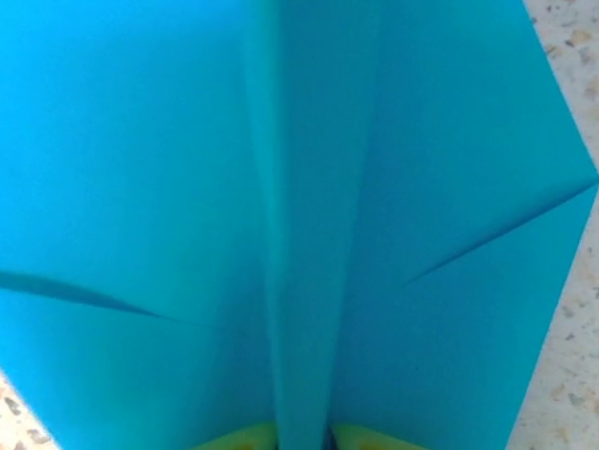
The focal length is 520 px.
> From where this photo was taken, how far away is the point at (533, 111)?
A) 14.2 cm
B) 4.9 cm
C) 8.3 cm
C) 8.3 cm
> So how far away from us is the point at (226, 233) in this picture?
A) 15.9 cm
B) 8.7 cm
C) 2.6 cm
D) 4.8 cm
B) 8.7 cm
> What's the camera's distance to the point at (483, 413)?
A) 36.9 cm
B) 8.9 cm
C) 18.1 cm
B) 8.9 cm
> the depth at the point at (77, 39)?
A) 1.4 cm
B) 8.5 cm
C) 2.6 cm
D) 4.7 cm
B) 8.5 cm
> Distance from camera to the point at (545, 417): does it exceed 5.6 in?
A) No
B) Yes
A) No
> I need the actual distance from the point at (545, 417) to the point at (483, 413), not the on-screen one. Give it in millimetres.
11 mm.
